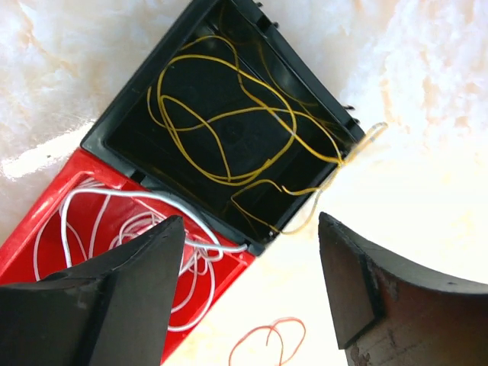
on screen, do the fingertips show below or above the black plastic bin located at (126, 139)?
Below.
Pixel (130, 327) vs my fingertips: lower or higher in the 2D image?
Lower.
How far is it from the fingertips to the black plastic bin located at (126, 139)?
About 0.137 metres.
